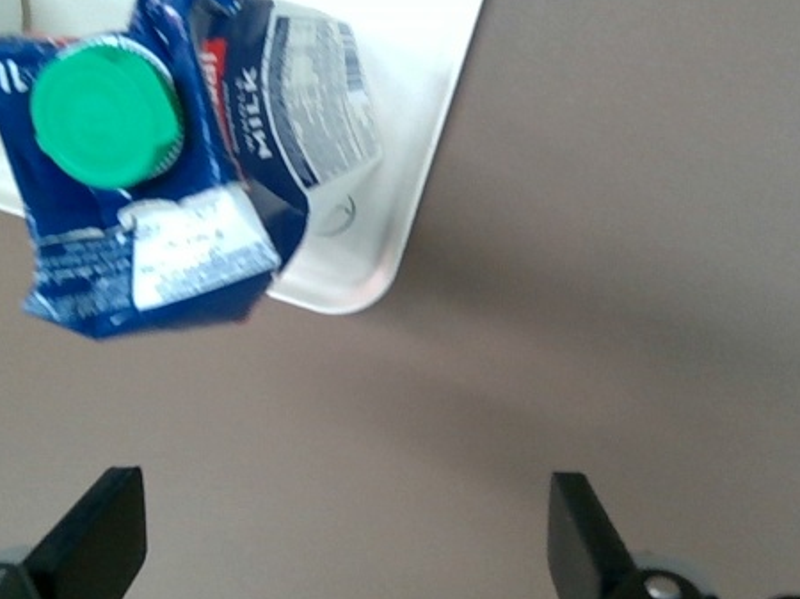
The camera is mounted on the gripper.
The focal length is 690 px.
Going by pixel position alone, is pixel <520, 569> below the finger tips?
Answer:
yes
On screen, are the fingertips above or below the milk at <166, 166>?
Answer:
below
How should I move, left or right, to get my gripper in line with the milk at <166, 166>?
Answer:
left
